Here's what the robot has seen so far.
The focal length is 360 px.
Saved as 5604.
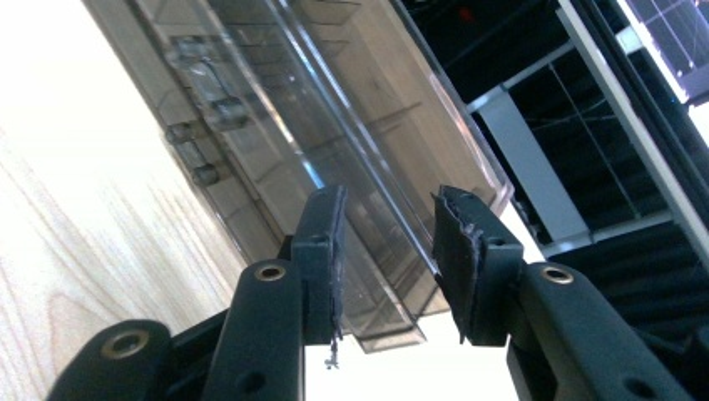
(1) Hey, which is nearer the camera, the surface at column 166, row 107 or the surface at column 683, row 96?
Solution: The surface at column 166, row 107.
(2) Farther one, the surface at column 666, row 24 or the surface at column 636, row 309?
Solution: The surface at column 636, row 309.
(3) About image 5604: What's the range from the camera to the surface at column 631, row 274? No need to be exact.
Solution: 6 feet.
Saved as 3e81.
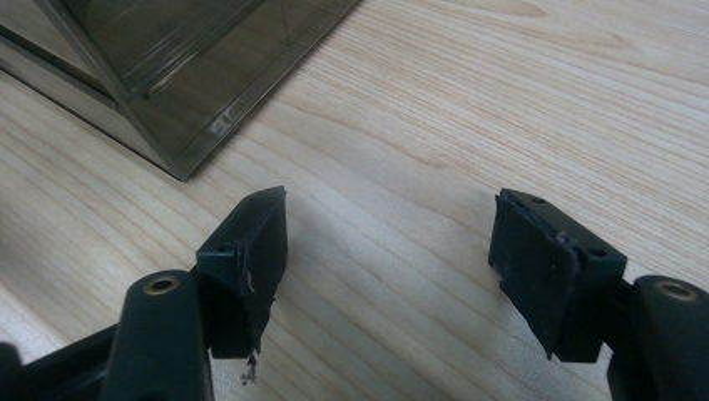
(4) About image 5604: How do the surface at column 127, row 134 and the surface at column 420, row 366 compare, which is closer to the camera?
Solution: The surface at column 127, row 134.
